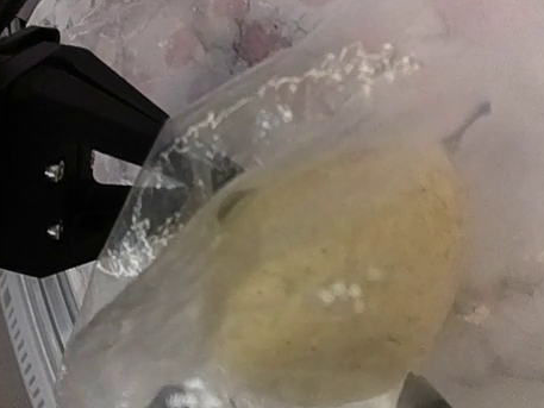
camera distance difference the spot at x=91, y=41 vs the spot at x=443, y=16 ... 14.8 cm.
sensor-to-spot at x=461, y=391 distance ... 12.3 cm.
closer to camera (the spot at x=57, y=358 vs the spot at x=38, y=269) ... The spot at x=38, y=269.
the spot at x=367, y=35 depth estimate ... 16.2 cm.
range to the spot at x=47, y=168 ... 10.3 cm.
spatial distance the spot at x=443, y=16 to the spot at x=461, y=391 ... 14.4 cm.
